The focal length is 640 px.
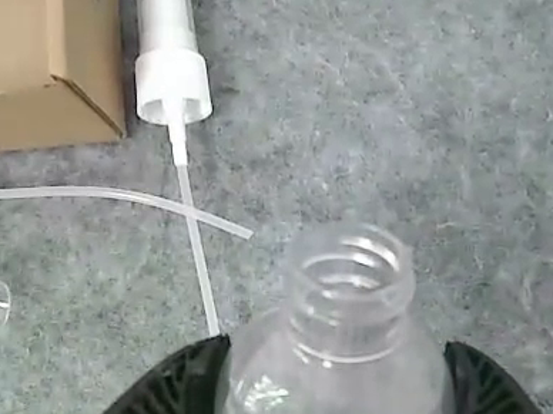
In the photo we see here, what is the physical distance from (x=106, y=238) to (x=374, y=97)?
0.10 metres

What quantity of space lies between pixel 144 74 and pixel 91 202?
1.88 inches

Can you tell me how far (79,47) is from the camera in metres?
0.19

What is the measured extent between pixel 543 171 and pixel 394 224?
5.4 cm

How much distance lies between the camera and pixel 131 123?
0.771 feet

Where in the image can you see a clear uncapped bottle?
(339,399)

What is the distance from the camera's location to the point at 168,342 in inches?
8.46

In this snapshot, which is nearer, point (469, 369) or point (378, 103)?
point (469, 369)

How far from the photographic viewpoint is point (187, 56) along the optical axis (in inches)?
8.66

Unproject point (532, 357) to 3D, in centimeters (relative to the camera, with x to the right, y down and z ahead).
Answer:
(8.5, 5.0, 20.4)

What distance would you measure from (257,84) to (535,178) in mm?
102

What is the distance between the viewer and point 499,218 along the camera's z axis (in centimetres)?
21.5

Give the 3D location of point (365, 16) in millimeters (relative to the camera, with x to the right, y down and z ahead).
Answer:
(32, -68, 233)

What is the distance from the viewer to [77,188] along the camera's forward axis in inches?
9.12

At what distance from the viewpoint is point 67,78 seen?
7.06 inches

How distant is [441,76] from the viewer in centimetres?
22.5

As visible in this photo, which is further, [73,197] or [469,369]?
[73,197]
